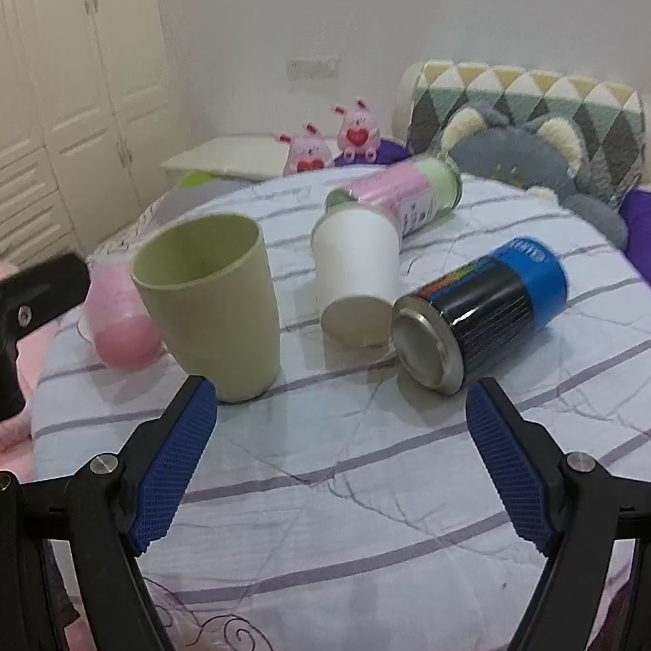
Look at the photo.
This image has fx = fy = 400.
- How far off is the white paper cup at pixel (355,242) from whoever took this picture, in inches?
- 11in.
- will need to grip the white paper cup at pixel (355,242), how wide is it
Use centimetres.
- 5cm.
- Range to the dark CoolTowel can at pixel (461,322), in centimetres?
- 20cm.
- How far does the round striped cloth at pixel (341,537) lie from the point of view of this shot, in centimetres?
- 16cm.
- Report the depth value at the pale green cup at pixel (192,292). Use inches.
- 7in.
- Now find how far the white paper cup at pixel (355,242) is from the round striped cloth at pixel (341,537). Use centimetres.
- 18cm.
